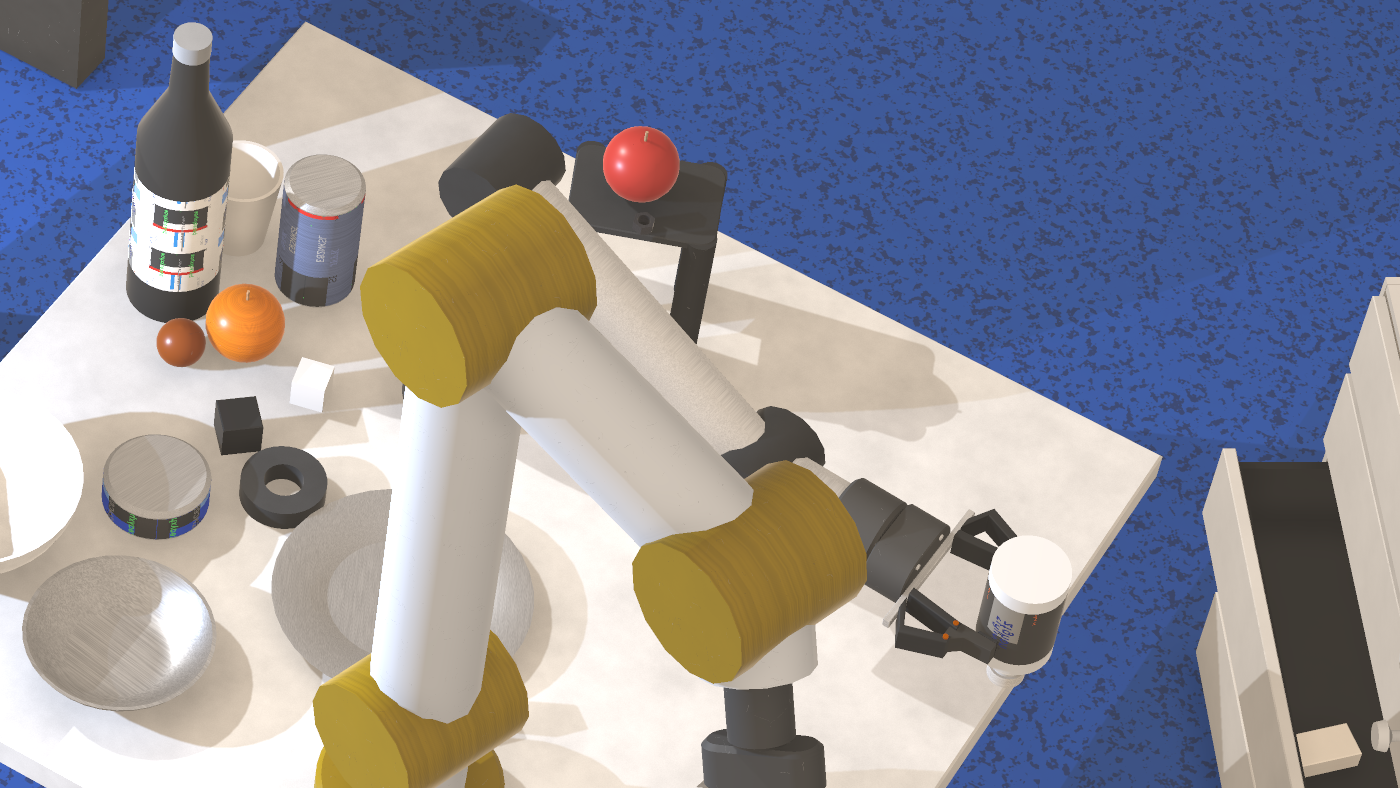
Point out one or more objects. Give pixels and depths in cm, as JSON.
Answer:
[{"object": "cup", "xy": [250, 196], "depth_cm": 448.1}]

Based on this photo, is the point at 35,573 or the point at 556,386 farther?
the point at 35,573

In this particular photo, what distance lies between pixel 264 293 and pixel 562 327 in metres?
0.76

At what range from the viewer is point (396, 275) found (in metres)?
3.64

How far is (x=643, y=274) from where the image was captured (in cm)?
451.4

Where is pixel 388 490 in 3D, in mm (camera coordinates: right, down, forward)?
(-248, 77, 4316)

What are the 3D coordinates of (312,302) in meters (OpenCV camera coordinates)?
(-0.317, -0.075, 4.436)

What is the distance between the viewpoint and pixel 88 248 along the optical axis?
17.406 feet

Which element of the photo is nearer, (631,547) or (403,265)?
(403,265)

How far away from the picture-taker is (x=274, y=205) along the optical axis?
174.91 inches

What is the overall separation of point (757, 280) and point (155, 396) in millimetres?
521

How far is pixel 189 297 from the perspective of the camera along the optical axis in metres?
4.39

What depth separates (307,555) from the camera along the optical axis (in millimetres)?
4268

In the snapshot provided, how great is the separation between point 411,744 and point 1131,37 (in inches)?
75.68

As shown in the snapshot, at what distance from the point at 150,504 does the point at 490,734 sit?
38.8 cm

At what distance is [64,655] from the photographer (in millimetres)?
4185

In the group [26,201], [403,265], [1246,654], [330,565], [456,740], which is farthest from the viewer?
[26,201]

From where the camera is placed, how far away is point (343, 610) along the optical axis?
4.25 m
